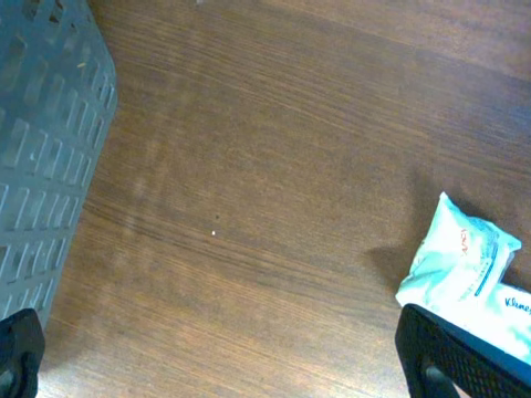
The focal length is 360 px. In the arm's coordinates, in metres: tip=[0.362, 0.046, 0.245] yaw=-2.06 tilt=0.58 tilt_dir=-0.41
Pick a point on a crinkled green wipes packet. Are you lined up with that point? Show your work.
Crinkled green wipes packet: at (466, 252)
Going straight down, the gripper lands at: (236, 266)
Error right in the image ≈ 0.198 m
Error up in the image ≈ 0.016 m
Image right, in the arm's axes = (cos(yaw), sin(yaw)) = (cos(-2.06), sin(-2.06)) = (-0.470, -0.883)
Image up, in the arm's axes = (-sin(yaw), cos(yaw)) = (0.883, -0.470)
Move = error right × image right + error up × image up = 0.198 × (-0.470, -0.883) + 0.016 × (0.883, -0.470) = (-0.079, -0.182) m
Goal = tip + move = (0.362, 0.046) + (-0.079, -0.182) = (0.283, -0.136) m
Distance to move = √((-0.079)² + (-0.182)²) = 0.198 m
Lined up (within 0.02 m)? 0.198 ≥ 0.02, so no
